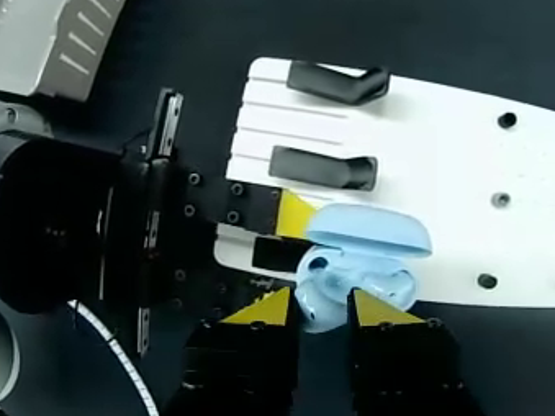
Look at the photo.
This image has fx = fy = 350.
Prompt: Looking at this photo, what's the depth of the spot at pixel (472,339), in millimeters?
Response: 225 mm

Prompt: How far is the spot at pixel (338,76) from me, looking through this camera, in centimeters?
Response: 21.6 cm

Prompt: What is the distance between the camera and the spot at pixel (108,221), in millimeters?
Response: 150 mm

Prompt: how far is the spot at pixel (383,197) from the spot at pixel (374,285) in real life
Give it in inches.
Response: 4.9 in

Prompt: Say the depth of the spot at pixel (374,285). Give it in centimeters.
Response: 11.9 cm

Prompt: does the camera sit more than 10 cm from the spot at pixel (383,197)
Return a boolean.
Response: true

